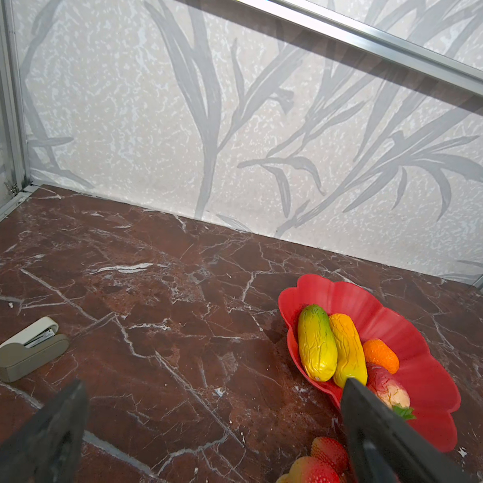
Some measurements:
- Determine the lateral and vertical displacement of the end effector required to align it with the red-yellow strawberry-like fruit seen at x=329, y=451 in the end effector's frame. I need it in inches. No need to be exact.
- right by 5 inches / down by 9 inches
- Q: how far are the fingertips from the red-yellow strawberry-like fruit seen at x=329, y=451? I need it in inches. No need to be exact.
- 10 inches
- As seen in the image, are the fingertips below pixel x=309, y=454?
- no
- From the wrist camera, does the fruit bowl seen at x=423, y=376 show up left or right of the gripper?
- right
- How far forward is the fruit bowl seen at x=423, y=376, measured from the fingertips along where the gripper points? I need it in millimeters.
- 204 millimeters
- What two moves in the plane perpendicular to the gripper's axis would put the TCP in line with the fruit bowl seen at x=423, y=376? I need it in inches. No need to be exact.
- right by 12 inches / down by 10 inches
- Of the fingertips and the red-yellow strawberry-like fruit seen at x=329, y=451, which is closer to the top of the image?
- the fingertips
